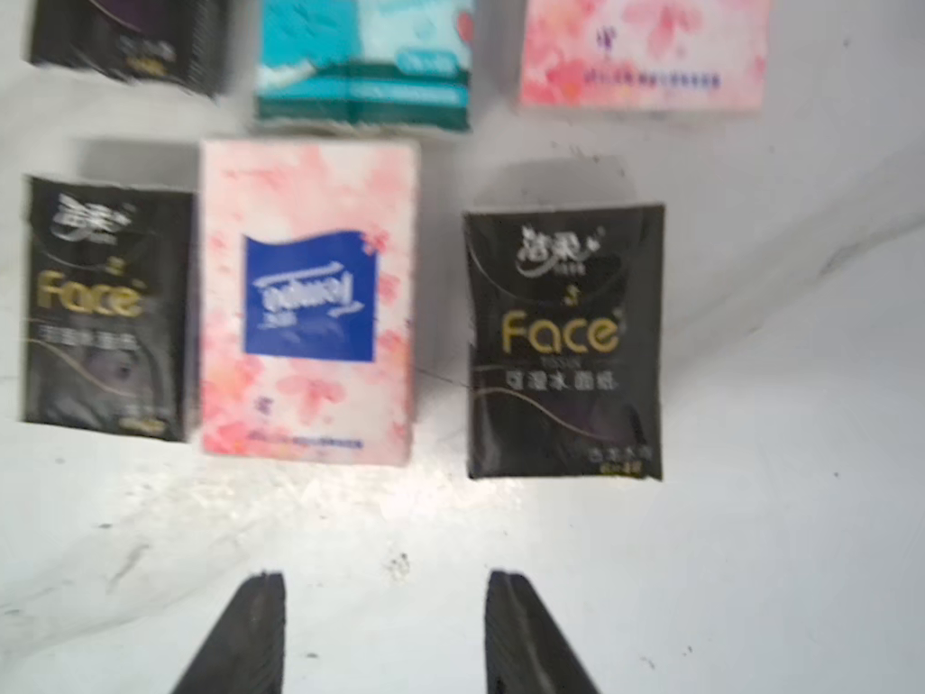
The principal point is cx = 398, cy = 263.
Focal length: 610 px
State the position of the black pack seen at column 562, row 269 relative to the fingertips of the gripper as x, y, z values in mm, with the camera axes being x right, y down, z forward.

[40, -50, 46]

